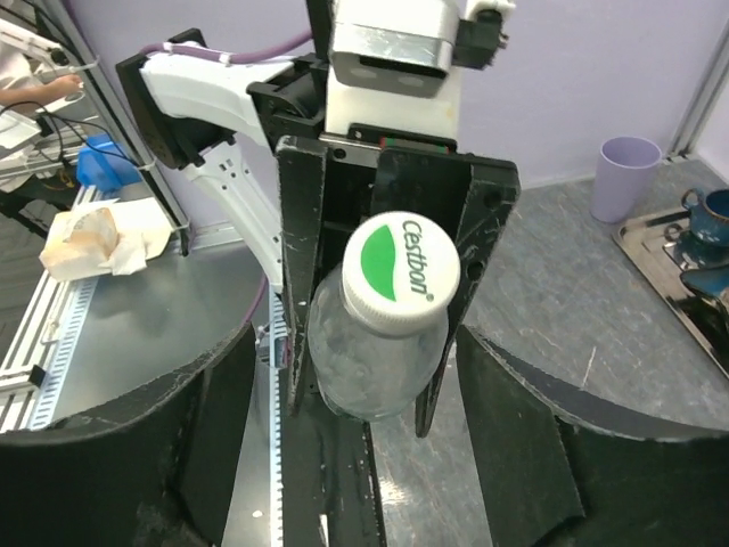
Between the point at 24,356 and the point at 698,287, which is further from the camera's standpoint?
the point at 24,356

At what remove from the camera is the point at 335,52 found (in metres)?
0.152

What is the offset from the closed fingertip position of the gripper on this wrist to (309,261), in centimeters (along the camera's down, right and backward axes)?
(-2.7, -2.2, -5.4)

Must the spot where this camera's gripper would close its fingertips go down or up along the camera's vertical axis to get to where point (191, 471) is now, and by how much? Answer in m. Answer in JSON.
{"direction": "down", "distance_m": 0.020}

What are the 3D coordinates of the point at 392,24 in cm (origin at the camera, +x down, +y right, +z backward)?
(-8.3, 1.0, -14.7)

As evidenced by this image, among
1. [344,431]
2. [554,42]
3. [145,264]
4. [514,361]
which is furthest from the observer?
[145,264]

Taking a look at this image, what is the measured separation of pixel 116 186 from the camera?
1.020 m

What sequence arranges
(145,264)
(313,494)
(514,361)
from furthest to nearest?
1. (145,264)
2. (313,494)
3. (514,361)

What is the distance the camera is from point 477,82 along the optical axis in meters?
0.754

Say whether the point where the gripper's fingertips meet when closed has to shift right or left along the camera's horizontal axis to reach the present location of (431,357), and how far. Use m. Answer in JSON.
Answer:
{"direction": "right", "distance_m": 0.028}

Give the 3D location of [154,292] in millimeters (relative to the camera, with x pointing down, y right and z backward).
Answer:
(33, -380, -809)

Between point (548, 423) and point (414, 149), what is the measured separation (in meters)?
0.139

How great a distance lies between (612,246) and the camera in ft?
2.420

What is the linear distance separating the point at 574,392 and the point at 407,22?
0.125m

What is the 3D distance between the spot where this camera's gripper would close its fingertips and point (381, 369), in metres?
0.024

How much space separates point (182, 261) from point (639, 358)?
2.553ft

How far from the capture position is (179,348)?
0.720m

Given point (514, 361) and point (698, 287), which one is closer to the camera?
point (514, 361)

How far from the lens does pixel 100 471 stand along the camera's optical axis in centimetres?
6.0

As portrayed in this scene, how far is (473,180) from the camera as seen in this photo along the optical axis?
18.5 cm

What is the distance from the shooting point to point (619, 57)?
2.477ft

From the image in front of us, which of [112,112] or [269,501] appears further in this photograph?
[112,112]

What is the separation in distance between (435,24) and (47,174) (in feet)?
4.456

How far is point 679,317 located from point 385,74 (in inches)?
26.11

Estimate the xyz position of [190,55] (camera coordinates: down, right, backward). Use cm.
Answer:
(-20.1, -15.8, -40.6)

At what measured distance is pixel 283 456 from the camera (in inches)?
22.94

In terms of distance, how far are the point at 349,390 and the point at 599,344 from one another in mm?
567
